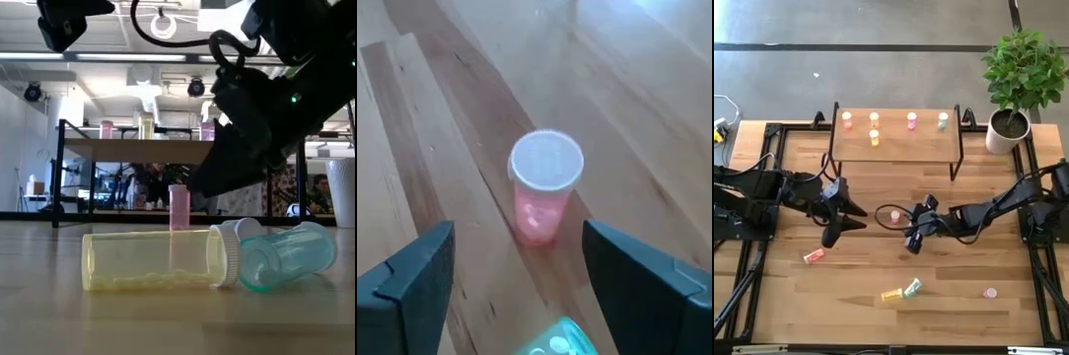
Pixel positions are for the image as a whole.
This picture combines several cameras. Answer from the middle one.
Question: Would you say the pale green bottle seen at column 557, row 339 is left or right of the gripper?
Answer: Right.

